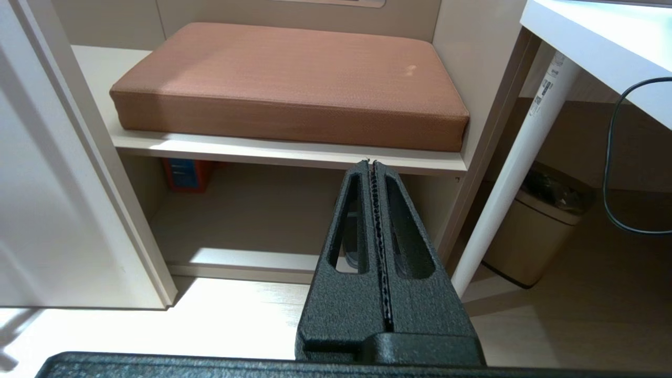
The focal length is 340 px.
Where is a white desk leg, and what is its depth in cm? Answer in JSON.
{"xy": [517, 168], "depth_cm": 54.4}
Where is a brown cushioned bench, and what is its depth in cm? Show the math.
Pixel: (294, 79)
Opposite edges: (126, 73), (459, 96)
Apparent size = sqrt((459 - 126)**2 + (96 - 73)**2) = 334 px
Real size ~ 66.2 cm
Depth = focal length * real size / apparent size = 340 * 66.2 / 334 = 67.4 cm
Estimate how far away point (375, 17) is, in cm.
93.0
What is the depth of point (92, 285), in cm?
76.0
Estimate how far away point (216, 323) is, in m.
0.820
